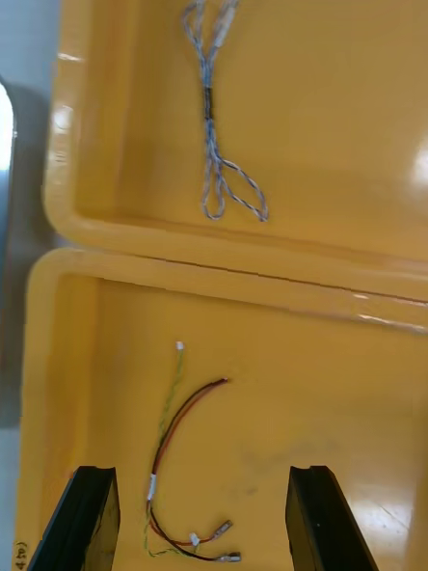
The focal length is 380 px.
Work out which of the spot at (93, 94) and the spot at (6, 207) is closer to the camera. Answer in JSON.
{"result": "spot at (93, 94)"}
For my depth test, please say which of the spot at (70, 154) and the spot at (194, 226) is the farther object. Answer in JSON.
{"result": "spot at (194, 226)"}
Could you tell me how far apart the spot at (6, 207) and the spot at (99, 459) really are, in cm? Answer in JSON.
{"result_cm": 20.1}
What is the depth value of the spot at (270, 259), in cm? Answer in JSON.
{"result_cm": 20.4}
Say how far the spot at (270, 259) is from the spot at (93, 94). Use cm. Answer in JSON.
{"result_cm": 13.1}
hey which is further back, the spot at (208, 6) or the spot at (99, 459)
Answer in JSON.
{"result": "spot at (99, 459)"}
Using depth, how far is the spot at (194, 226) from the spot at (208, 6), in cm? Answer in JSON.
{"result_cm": 13.8}
